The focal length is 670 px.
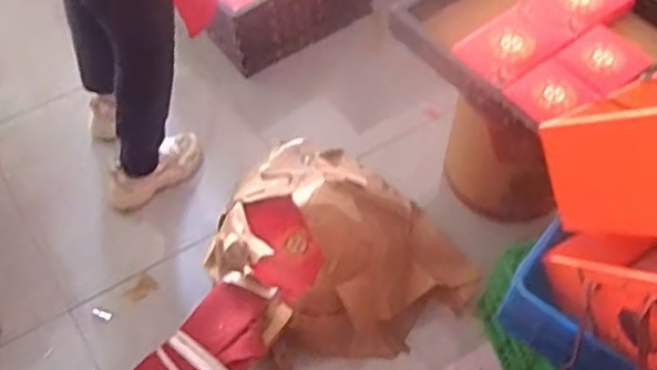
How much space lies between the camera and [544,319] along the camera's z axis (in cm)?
112.7

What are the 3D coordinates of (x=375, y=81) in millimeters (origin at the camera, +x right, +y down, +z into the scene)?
(133, -286, 1963)

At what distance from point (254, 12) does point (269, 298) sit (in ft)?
2.573

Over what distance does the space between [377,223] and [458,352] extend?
360 mm

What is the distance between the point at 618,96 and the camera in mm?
1165

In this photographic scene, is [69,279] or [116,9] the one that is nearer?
[116,9]

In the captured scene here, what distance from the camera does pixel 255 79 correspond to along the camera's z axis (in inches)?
72.45

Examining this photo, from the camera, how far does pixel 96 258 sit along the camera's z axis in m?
1.553

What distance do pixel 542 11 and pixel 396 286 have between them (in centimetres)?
59.3

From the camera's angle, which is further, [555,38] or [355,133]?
[355,133]

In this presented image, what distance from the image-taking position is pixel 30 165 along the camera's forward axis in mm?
1710

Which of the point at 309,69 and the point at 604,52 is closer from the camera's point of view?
the point at 604,52

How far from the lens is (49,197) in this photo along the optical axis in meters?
1.646

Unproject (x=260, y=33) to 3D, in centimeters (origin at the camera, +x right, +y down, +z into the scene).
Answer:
(-16.9, -37.2, 176.3)

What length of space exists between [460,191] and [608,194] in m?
0.577

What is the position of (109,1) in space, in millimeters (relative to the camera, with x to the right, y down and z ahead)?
(-392, -321, 1264)

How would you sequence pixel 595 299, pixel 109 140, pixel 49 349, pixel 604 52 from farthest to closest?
1. pixel 109 140
2. pixel 49 349
3. pixel 604 52
4. pixel 595 299

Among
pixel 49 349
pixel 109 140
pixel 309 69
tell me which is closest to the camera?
pixel 49 349

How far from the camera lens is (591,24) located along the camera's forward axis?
1304mm

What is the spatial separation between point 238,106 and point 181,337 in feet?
2.526

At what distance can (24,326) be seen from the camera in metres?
1.443

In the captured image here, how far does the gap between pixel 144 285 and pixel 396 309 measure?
0.561m

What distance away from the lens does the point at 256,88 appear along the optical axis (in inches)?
72.85
